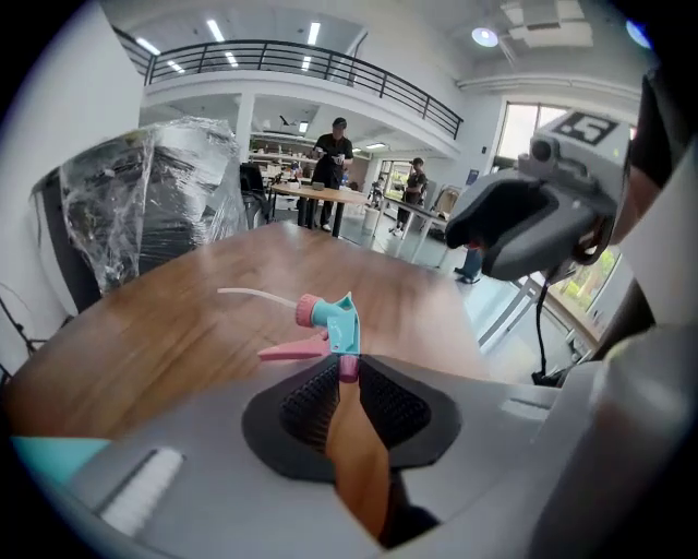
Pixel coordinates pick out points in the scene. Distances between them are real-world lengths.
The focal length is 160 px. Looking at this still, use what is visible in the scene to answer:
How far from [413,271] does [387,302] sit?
181mm

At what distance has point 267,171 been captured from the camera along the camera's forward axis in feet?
8.91

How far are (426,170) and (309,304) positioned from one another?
5562 millimetres

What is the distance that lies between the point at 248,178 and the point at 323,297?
1.33 m

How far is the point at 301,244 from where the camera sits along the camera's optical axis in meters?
0.42

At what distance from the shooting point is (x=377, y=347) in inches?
8.08

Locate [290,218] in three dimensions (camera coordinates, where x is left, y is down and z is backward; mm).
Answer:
(1073, -1040, -2859)

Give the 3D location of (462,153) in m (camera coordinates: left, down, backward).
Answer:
(-2.906, -3.114, -3.134)

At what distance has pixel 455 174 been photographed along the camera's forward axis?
3.43 meters

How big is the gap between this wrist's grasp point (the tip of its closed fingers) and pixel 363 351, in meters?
0.10

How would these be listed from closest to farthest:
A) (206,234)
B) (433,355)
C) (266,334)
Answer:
(266,334) → (433,355) → (206,234)

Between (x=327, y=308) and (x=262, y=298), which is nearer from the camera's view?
(x=327, y=308)

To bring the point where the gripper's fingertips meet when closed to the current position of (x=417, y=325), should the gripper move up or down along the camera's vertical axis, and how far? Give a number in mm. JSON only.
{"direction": "down", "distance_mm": 30}

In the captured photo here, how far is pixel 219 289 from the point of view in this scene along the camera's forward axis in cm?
21.7

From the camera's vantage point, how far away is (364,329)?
0.23m

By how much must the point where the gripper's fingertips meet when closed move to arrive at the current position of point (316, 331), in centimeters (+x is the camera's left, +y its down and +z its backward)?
(5.0, 2.0, -9.7)

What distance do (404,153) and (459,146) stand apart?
1.60 m

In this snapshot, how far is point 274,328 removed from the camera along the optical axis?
19.4cm

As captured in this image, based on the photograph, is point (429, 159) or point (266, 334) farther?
point (429, 159)

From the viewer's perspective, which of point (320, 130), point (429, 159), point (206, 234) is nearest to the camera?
point (206, 234)

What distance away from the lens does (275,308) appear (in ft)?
0.72

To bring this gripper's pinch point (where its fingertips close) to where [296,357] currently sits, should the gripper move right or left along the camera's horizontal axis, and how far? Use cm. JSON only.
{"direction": "left", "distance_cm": 5.0}

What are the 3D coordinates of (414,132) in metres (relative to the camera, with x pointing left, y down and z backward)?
(-1.466, -3.175, -2.843)

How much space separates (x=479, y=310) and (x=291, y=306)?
7.383 ft

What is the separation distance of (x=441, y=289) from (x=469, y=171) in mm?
4615

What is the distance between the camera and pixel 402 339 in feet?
0.75

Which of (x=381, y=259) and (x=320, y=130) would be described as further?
(x=320, y=130)
